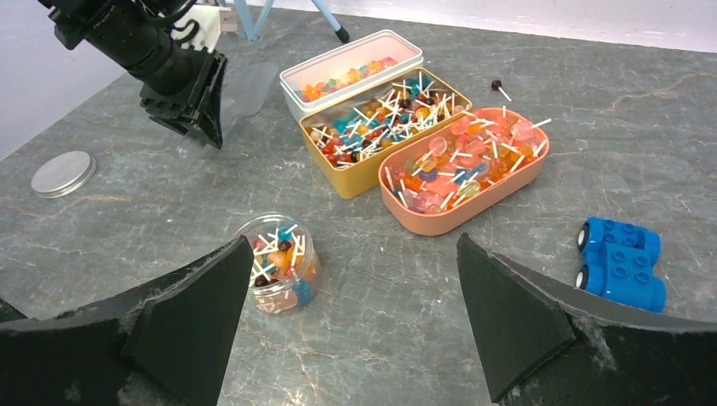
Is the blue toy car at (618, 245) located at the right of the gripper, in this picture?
yes
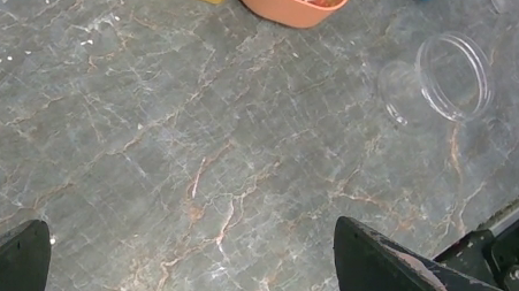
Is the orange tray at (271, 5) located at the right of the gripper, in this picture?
yes
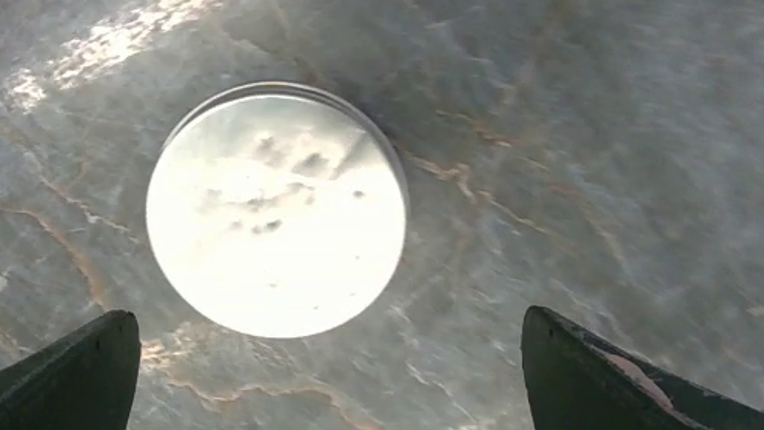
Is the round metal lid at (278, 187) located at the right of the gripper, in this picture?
no
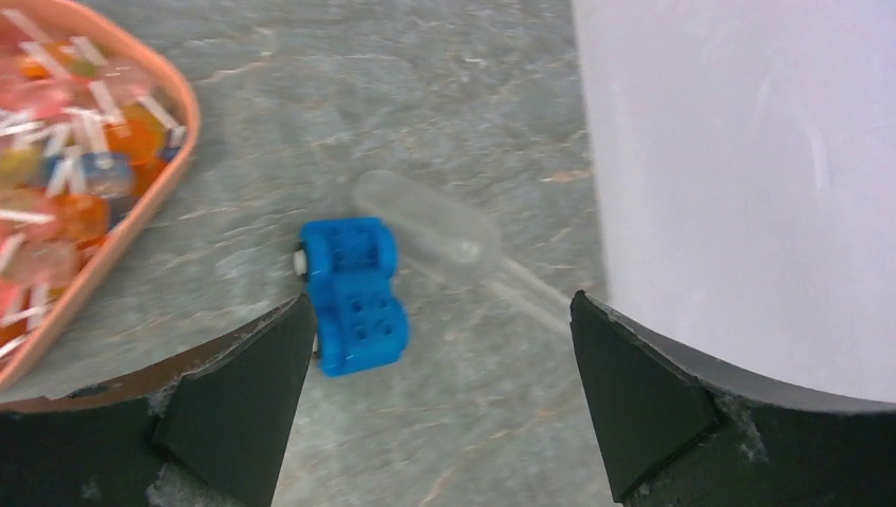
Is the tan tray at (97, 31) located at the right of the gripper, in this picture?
no
